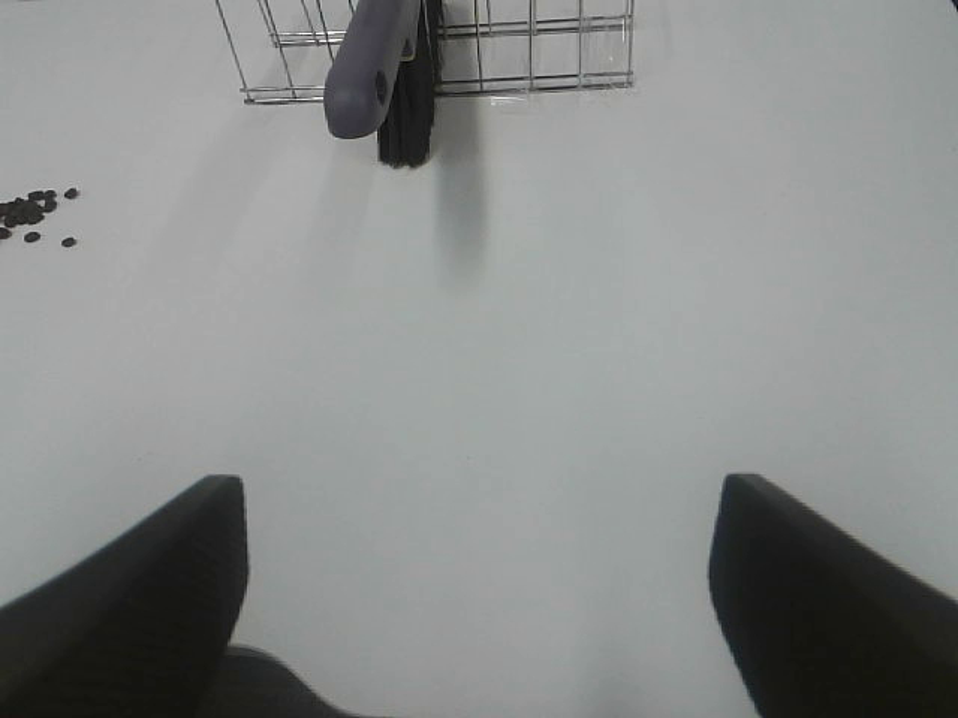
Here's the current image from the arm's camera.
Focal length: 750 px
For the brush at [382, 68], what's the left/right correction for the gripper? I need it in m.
0.041 metres to the left

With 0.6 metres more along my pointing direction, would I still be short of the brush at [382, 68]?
no

